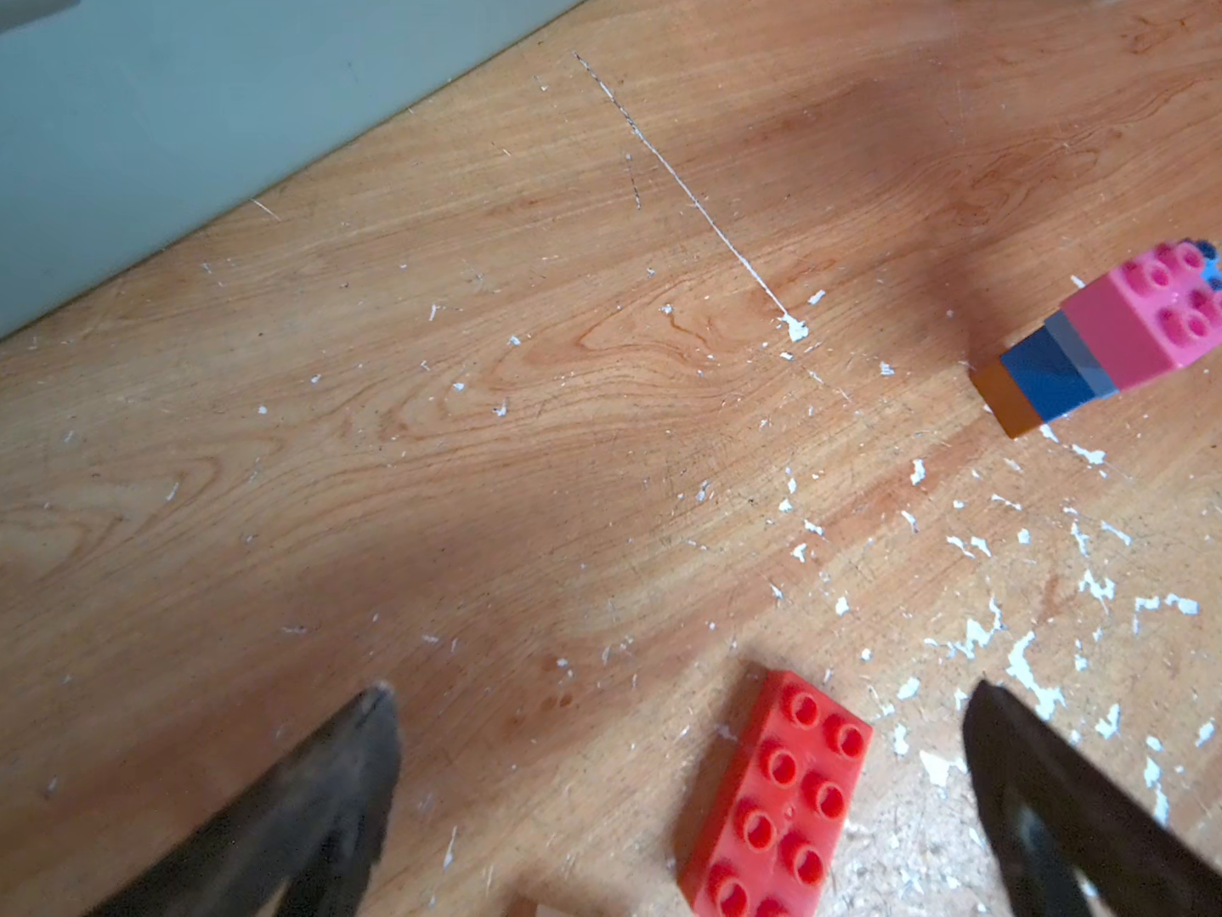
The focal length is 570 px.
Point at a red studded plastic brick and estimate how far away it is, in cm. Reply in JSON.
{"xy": [759, 865], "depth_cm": 16.1}
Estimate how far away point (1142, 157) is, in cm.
36.2
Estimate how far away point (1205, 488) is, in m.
0.268
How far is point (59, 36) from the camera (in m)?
0.140
